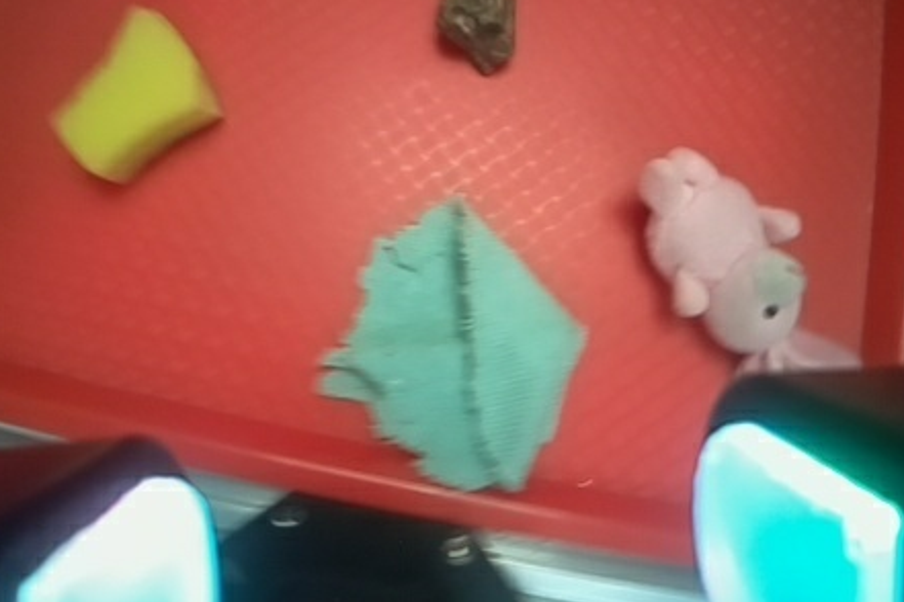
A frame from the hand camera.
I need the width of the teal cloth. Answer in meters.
Somewhere near 0.093 metres.
